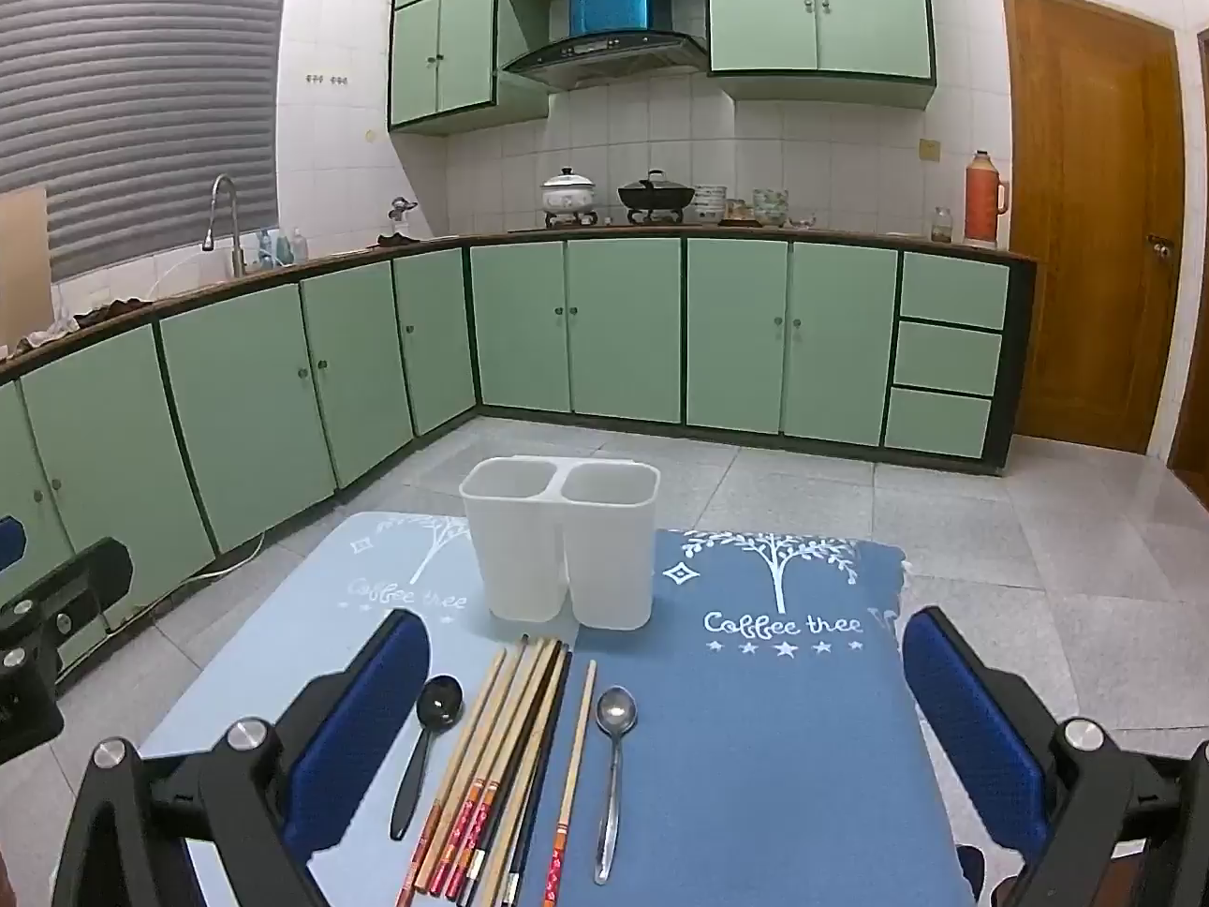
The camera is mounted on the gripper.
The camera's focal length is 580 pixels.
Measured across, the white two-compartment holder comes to 14.4 cm.
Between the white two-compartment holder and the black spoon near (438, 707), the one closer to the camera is the black spoon.
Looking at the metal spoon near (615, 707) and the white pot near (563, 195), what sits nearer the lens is the metal spoon.
